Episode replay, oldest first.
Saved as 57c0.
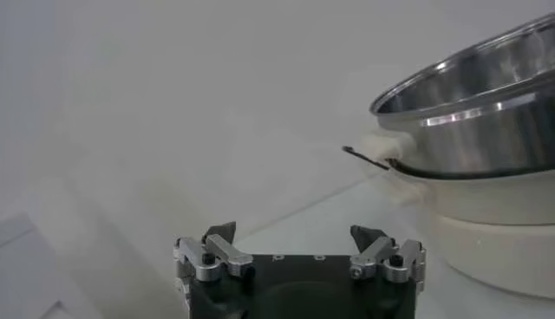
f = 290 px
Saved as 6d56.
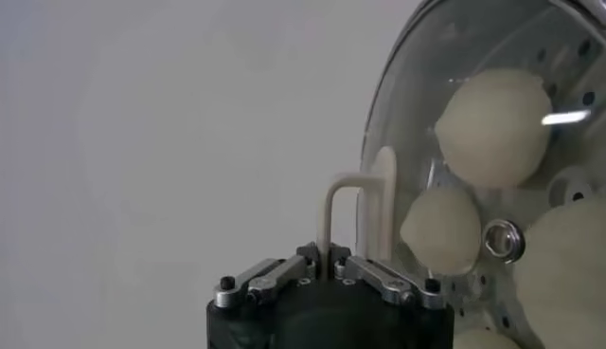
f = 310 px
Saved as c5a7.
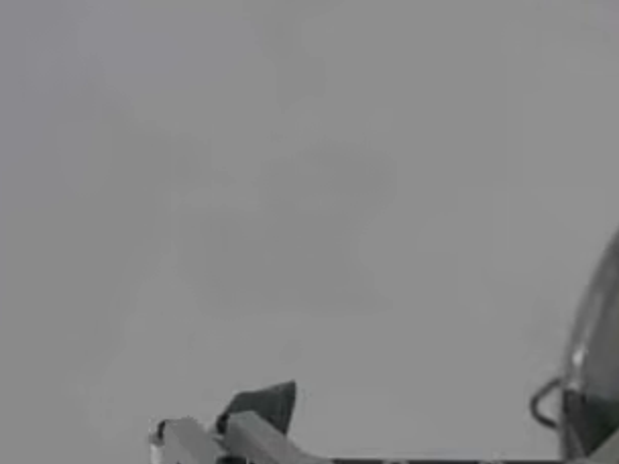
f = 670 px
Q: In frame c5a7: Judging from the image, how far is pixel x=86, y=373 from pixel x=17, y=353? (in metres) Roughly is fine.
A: about 0.05 metres
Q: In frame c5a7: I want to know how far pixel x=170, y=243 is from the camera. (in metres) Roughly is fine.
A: about 0.56 metres
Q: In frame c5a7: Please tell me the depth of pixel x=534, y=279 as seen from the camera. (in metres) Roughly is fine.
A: about 0.58 metres
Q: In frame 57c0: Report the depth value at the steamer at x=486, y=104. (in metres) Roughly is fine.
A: about 0.23 metres
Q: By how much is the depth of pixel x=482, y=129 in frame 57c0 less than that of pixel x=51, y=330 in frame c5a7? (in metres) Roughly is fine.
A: 0.32 metres
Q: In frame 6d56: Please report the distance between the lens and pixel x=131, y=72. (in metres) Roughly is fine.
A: about 0.50 metres
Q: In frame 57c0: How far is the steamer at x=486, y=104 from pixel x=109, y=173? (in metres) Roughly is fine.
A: about 0.70 metres
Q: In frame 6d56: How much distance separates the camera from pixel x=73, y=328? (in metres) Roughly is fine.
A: about 0.53 metres
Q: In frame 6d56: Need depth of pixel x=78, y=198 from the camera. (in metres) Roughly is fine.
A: about 0.51 metres
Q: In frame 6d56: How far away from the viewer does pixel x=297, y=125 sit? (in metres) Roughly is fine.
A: about 0.53 metres
